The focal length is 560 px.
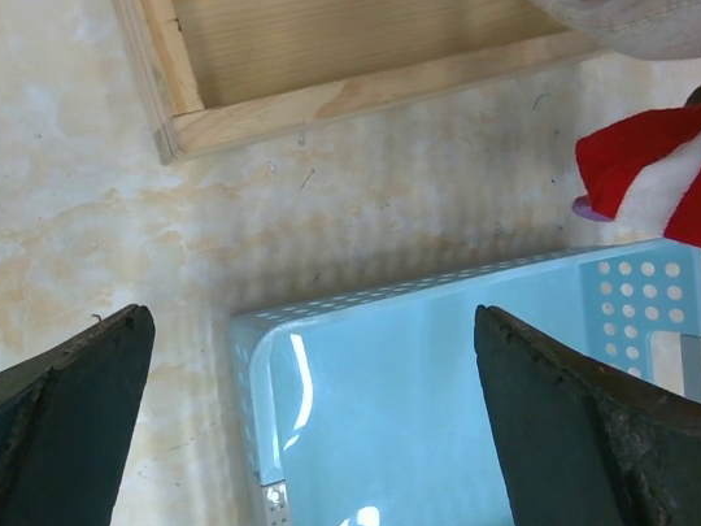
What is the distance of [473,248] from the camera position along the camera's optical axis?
0.379m

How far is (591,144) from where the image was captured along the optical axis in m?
0.193

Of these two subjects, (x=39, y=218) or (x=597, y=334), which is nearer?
(x=39, y=218)

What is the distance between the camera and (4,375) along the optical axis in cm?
9.3

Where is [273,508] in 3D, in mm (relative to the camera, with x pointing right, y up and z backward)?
(-32, -100, -228)

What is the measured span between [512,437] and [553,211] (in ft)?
1.037

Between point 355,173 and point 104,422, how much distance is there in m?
0.244

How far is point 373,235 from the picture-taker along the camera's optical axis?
34.2 centimetres

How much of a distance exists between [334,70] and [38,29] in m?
0.155

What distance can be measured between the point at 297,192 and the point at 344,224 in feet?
0.114

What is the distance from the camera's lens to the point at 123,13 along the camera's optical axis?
24.9cm

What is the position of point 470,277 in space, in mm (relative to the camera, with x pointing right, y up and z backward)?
(58, -7, -278)

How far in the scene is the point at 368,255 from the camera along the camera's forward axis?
0.341 metres

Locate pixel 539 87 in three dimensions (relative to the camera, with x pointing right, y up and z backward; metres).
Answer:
(0.133, 0.124, -0.402)

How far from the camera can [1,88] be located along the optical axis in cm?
24.5

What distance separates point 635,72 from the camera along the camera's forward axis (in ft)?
1.470

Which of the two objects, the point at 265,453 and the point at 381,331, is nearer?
the point at 265,453

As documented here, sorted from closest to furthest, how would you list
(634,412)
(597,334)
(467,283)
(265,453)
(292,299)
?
(634,412) < (265,453) < (467,283) < (292,299) < (597,334)

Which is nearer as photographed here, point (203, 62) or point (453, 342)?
point (203, 62)

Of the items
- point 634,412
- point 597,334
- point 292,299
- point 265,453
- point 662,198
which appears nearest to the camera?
point 634,412

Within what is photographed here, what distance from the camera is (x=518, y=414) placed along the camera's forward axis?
0.123m

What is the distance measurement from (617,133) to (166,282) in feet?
0.701

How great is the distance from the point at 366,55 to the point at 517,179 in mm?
140
